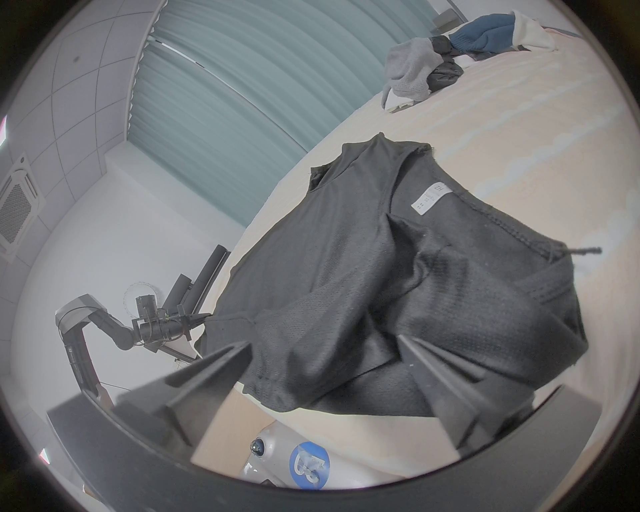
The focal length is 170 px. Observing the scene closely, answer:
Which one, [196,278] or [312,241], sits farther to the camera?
[196,278]

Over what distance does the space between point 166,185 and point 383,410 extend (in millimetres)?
2996

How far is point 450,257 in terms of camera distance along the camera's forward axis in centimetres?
7.8

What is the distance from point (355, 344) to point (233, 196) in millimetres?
2416

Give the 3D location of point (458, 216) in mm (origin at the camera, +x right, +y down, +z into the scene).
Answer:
(91, -26, 92)

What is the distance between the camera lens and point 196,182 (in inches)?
75.93

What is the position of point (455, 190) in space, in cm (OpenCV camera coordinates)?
(10.1, -4.9, 10.4)

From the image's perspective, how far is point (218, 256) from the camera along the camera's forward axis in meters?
2.182

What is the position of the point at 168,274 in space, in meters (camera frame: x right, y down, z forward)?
(-1.975, 0.238, 1.798)

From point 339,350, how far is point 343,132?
795 mm

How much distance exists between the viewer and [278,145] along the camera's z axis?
1475 mm

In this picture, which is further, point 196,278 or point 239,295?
point 196,278

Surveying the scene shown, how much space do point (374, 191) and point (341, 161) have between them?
20.3 centimetres

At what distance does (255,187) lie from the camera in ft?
6.261

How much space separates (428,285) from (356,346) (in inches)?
2.02

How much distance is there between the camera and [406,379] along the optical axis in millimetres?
67

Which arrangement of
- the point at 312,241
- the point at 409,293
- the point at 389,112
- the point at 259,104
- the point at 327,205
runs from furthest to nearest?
the point at 259,104
the point at 389,112
the point at 327,205
the point at 312,241
the point at 409,293

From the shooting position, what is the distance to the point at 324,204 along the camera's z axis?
268 millimetres

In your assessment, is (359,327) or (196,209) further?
(196,209)

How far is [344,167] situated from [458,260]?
274 mm

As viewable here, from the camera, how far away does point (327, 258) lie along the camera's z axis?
0.176 meters

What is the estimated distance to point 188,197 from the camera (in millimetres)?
2004

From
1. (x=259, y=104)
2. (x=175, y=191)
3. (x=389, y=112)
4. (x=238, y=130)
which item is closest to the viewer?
(x=389, y=112)
